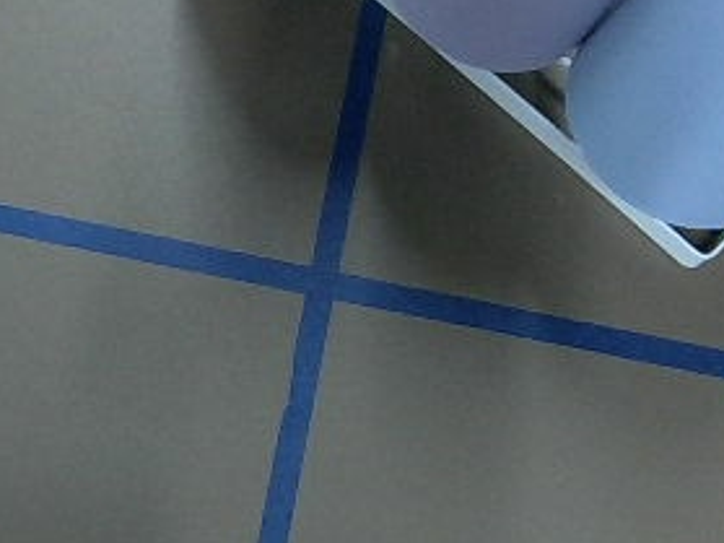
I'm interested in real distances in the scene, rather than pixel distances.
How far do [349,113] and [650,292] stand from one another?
125 mm

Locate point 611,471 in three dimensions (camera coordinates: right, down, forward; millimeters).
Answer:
(84, 68, 420)

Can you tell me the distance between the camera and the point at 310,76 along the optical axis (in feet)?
1.438

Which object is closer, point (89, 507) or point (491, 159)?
point (89, 507)

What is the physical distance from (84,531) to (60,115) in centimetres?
14.6

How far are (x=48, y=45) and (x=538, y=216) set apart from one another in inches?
7.42

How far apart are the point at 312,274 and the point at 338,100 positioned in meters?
0.066

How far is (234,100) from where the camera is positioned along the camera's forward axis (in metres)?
0.433

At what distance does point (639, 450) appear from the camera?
1.386ft

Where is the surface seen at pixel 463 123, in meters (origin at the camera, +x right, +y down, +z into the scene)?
(0.037, -0.054, 0.441)

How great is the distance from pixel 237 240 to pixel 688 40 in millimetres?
169

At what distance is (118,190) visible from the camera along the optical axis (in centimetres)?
42.0

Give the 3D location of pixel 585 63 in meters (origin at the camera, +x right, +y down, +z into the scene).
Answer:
(0.068, -0.064, 0.375)

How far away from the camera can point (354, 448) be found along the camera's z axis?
41.1 centimetres

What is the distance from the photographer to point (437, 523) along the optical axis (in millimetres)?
409

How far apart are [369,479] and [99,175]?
0.466 ft

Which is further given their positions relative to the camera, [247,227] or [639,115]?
[247,227]

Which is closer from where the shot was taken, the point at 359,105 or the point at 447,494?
the point at 447,494

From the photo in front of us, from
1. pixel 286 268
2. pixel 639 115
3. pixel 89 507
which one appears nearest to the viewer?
pixel 639 115

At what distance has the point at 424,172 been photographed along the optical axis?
43.5cm

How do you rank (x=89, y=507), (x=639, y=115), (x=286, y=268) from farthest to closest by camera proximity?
(x=286, y=268) > (x=89, y=507) > (x=639, y=115)

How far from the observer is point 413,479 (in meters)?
0.411

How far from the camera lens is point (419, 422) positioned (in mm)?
415
